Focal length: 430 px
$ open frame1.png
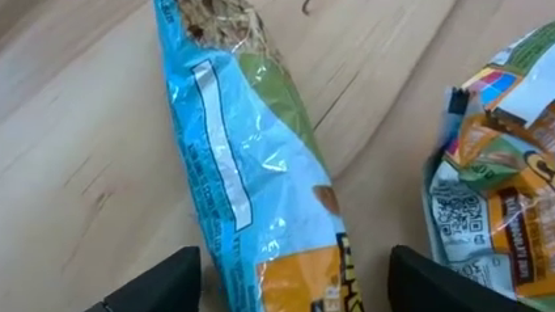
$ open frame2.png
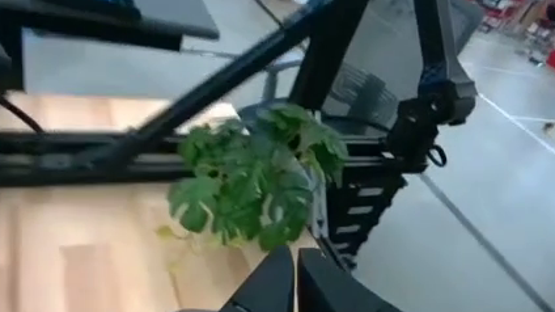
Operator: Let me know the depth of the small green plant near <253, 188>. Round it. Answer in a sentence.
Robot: The depth is 0.40 m.
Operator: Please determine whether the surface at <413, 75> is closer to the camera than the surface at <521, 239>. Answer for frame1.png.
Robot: No
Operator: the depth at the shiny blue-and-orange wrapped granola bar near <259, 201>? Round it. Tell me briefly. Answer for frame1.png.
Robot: Close to 0.09 m.
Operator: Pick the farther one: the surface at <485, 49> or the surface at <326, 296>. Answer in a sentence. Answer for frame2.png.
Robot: The surface at <485, 49> sits farther back.
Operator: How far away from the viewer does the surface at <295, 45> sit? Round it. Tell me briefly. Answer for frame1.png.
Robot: 0.13 m, roughly.
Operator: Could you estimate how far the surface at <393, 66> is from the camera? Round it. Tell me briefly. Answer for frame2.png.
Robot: Maybe 1.57 m.
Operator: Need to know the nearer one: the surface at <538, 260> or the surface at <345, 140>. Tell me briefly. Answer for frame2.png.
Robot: Closer: the surface at <345, 140>
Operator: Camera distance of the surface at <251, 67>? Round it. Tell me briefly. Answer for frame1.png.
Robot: 0.10 m or so.
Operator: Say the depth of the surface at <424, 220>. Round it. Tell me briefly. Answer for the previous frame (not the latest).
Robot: Around 0.12 m.
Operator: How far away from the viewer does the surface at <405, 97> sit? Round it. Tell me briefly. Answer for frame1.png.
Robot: Depth: 0.13 m.
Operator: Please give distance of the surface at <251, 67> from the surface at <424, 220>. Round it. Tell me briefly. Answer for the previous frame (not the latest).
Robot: roughly 0.06 m
